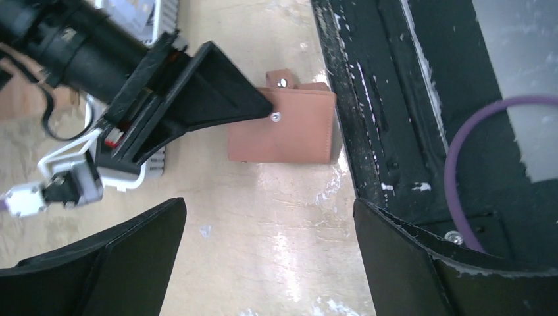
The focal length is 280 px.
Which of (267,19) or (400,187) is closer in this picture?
(400,187)

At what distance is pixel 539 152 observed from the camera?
0.706 feet

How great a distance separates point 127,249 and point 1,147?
593 millimetres

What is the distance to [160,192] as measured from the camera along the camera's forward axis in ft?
1.173

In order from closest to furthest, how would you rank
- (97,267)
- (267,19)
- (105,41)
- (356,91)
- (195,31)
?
(97,267), (105,41), (356,91), (267,19), (195,31)

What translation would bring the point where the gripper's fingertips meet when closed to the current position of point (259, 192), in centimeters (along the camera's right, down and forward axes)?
(-1.8, 1.1, 16.0)

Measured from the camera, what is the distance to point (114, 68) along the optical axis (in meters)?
0.191

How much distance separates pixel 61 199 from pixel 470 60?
0.336 meters

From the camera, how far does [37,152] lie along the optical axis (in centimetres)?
45.1

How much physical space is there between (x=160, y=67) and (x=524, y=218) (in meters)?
0.301

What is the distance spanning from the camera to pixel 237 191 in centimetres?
31.7

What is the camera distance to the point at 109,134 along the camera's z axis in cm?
18.9

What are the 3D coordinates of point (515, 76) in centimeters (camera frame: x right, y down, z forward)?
(18.4, -6.7, 22.2)

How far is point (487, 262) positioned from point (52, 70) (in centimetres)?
24.8

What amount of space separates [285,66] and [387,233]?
23.8 centimetres

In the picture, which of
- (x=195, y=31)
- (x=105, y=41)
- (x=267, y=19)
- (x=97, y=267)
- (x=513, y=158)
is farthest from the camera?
(x=195, y=31)

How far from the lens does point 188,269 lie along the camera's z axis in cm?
33.9

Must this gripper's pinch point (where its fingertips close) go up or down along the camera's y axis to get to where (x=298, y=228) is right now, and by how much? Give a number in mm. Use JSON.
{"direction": "down", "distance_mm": 46}

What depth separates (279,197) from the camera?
299 mm

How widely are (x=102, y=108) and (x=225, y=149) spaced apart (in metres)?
0.175

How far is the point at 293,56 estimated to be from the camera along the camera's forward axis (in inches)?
11.74

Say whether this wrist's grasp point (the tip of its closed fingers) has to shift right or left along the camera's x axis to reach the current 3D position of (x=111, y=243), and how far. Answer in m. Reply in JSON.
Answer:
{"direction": "left", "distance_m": 0.045}

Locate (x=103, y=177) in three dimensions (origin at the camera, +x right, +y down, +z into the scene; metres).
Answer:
(-0.213, 0.020, 0.332)

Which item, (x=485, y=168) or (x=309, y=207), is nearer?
(x=485, y=168)

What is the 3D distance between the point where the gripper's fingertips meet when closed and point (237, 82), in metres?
0.115

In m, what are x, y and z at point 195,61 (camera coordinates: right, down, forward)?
(-0.059, -0.066, 0.189)

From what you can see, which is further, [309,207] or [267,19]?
[267,19]
